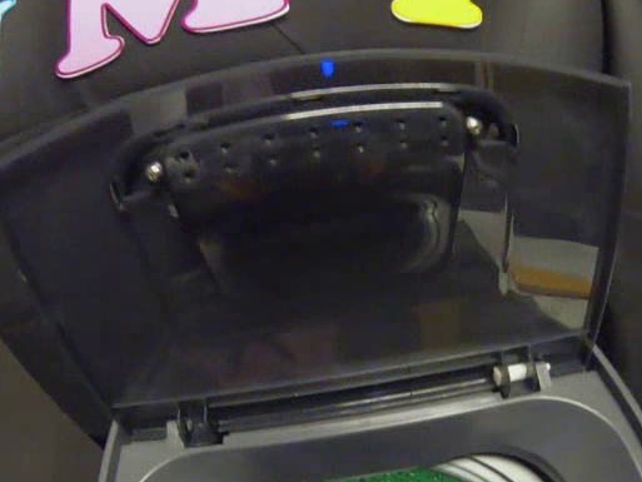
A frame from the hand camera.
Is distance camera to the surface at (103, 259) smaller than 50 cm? Yes
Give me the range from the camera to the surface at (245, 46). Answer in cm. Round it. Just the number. 55
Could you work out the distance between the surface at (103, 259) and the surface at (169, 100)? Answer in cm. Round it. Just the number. 11
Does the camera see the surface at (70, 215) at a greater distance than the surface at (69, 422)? No
